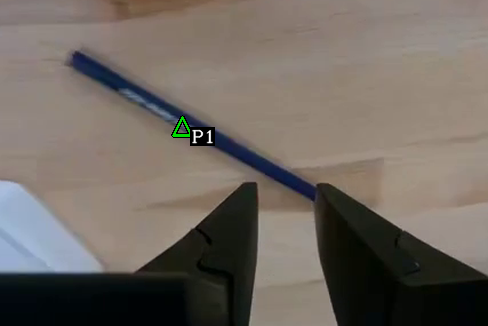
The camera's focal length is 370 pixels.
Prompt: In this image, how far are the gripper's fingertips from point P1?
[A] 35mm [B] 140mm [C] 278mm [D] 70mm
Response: D

